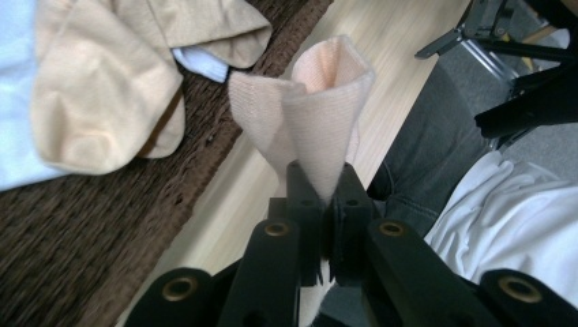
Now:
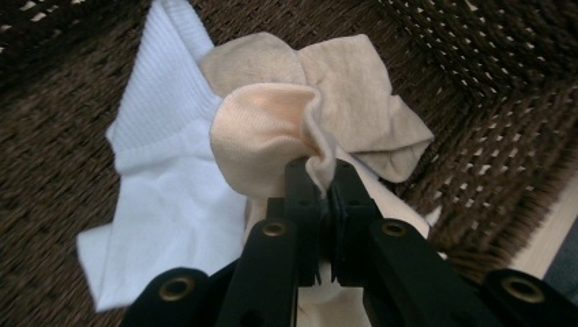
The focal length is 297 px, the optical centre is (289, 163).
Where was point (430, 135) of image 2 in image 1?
[265, 23]
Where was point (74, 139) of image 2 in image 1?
out of view
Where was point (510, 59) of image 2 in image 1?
out of view
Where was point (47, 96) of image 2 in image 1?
out of view
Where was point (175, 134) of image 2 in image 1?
[18, 39]
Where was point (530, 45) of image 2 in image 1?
out of view
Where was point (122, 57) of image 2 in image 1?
out of view
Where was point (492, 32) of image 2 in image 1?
out of view
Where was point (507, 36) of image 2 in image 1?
out of view
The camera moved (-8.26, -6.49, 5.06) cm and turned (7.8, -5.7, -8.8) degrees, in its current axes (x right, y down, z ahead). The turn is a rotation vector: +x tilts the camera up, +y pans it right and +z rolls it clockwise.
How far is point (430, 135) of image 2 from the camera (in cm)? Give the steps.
In image 1: (265, 23)
Lens distortion: small
Corrected for the turn = (265, 23) rotated by (-7.8, 5.7, 8.8) degrees = (313, 70)
Parallax in x = 313 - 430 = -117 px
Pixels from centre = 313 - 289 = 24 px
Depth = (focal length * move right - pixels from centre * move ahead) / parallax = (297 * (-8.26) - 24 * 5.06) / (-117) = (-2453.22 - 121.44) / (-117) = -2574.66 / (-117) = 22.0 cm
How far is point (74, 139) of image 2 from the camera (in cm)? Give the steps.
In image 1: out of view, so can't triangulate
Estimated depth: about 18.4 cm
